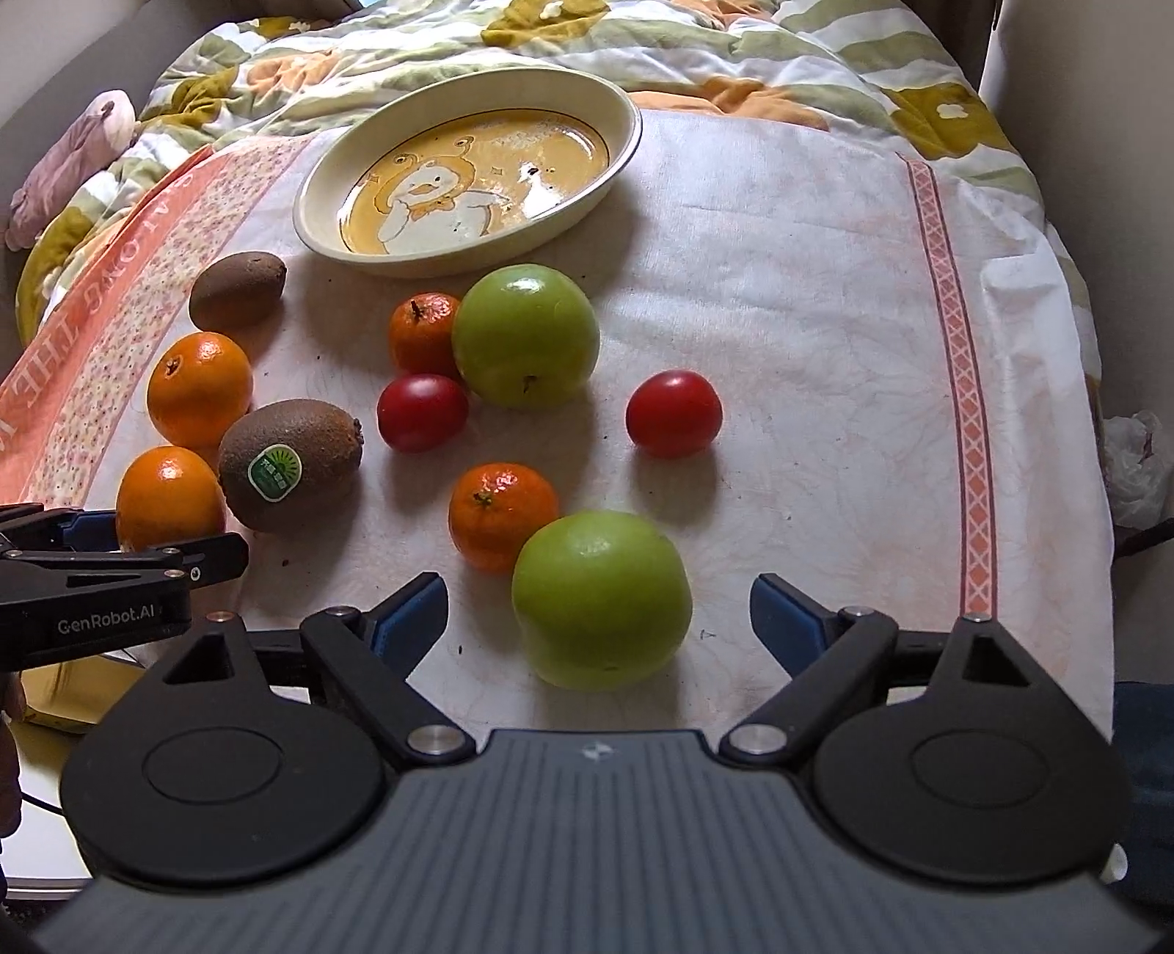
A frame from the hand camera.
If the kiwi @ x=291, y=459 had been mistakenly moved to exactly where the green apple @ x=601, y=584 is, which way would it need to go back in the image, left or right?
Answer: left
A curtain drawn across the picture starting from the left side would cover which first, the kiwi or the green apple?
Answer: the kiwi
